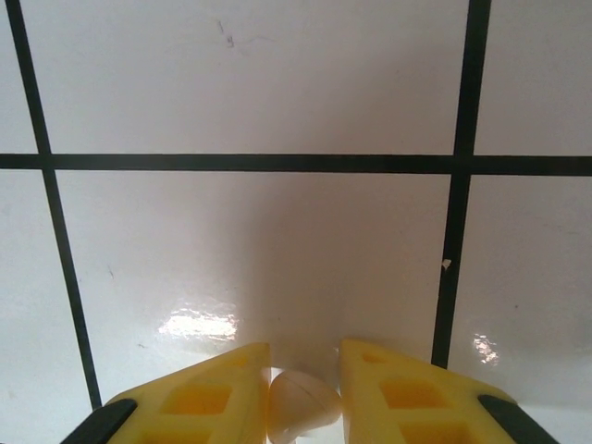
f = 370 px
- In the gripper's own frame, what is the left/right and up/down move toward the white tile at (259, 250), in millimetres?
- left: 11 mm, then up: 27 mm
- TCP to the pale earbud, side/vertical/depth components, in millimetres?
- left: 1 mm, then down: 9 mm, then back: 7 mm
